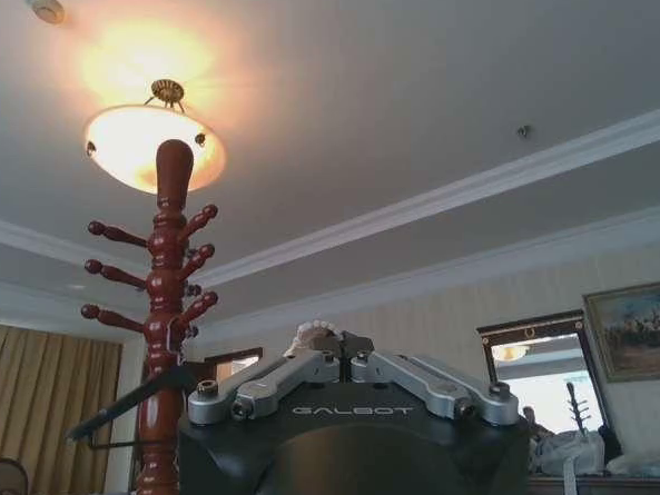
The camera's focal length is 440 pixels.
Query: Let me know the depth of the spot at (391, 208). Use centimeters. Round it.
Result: 312 cm
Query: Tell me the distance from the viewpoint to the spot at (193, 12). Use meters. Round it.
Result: 1.64 m
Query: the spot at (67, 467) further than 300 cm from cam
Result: yep
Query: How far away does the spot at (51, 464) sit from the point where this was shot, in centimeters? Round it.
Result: 423 cm
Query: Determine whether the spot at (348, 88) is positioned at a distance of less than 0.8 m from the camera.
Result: nope
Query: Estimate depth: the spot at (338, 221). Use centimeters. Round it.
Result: 330 cm
